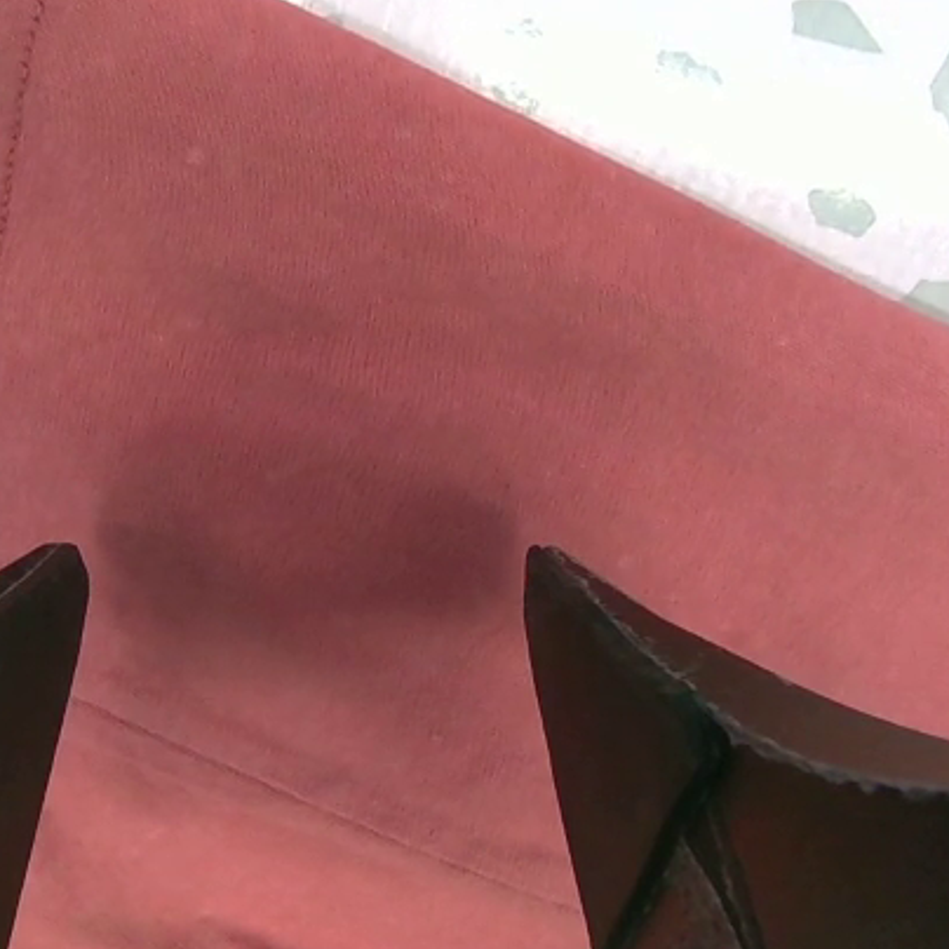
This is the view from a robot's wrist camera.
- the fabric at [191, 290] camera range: 0.155 metres
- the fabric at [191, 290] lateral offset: Left 0.018 metres
